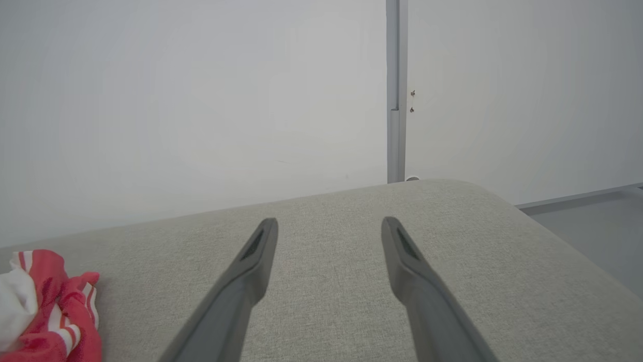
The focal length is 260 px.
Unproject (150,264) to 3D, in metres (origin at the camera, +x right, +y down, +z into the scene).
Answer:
(-0.215, 0.105, 0.322)

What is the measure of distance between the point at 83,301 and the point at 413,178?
69.9cm

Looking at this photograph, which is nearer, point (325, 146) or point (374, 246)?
point (374, 246)

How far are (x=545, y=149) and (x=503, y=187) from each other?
0.544ft

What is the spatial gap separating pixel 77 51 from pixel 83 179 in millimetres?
261

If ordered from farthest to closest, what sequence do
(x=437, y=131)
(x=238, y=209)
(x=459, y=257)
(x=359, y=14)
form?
(x=437, y=131), (x=359, y=14), (x=238, y=209), (x=459, y=257)

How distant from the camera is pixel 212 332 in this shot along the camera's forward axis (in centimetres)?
6.6

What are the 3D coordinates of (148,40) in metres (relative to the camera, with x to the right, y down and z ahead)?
(-0.317, -0.257, 0.463)

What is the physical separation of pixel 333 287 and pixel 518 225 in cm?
25.1

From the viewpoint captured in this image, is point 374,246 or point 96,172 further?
point 96,172

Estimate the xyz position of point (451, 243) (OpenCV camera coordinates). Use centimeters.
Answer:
(15.2, 7.3, 29.9)

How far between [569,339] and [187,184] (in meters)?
0.643

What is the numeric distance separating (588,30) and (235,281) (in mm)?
1003

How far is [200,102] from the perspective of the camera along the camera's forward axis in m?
0.519

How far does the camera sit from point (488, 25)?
1.941 ft

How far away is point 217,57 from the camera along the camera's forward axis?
0.493 meters

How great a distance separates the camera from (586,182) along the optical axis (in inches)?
33.08

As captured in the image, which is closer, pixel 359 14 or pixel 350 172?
pixel 359 14

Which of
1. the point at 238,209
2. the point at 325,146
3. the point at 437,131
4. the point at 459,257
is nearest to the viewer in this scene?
the point at 459,257

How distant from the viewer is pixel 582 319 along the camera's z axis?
0.199m

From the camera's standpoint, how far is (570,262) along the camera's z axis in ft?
0.834

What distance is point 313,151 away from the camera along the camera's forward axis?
23.62 inches

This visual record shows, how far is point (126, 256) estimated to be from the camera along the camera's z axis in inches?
13.65
